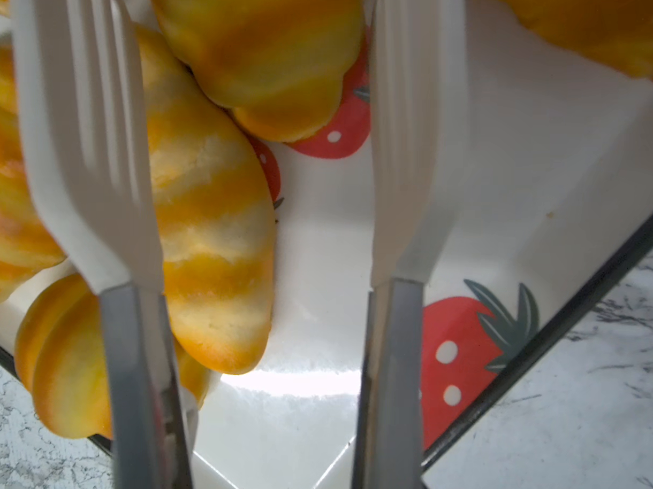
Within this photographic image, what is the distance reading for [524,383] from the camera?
0.155 metres

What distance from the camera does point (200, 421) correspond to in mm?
175

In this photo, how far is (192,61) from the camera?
4.46 inches

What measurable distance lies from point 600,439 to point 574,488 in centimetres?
2.4

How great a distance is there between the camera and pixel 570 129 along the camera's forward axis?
13.2cm

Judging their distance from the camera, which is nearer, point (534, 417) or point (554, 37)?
point (554, 37)

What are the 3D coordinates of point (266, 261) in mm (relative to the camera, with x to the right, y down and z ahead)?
(-23, 6, 130)

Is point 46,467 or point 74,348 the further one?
point 46,467

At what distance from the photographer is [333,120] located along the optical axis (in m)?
0.140

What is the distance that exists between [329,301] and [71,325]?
10.4cm

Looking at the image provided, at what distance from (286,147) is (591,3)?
0.309 feet

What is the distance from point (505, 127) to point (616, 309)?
7.4 cm

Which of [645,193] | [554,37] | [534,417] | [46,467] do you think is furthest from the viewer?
[46,467]

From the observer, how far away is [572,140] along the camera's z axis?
13.3 centimetres

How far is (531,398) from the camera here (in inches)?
6.12

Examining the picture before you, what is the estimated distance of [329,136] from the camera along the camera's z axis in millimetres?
141

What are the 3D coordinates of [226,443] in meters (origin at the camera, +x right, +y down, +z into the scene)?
(-0.052, 0.095, 0.175)

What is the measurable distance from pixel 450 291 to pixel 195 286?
97 mm

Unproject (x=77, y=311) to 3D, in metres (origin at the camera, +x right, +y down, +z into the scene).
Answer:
(-0.099, 0.025, 0.130)

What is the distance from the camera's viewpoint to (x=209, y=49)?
10.7 centimetres

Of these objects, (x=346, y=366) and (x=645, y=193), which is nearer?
(x=645, y=193)

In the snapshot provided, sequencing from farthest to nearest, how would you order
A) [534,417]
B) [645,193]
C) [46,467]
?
[46,467] > [534,417] > [645,193]

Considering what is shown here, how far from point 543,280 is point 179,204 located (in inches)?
5.10
